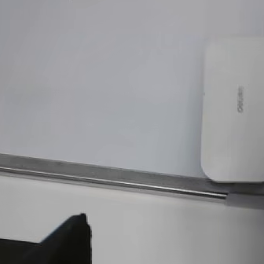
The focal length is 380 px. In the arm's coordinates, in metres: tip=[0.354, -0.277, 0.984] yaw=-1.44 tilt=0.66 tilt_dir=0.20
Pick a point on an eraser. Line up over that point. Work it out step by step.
Eraser: at (239, 107)
Going straight down, the gripper lands at: (192, 244)
Gap right in the image ≈ 0.041 m
Gap up in the image ≈ 0.109 m
Image right, in the arm's axes = (cos(yaw), sin(yaw)) = (cos(-1.44), sin(-1.44)) = (0.130, -0.991)
Image up, in the arm's axes = (-sin(yaw), cos(yaw)) = (0.991, 0.130)
Move = gap right · image right + gap up · image up = 0.041 · (0.130, -0.991) + 0.109 · (0.991, 0.130) = (0.113, -0.026) m
Target = tip + move = (0.354, -0.277) + (0.113, -0.026) = (0.467, -0.303) m
Length of the move = √(0.113² + (-0.026)²) = 0.116 m
Lined up already (within 0.02 m)? 0.116 ≥ 0.02, so no
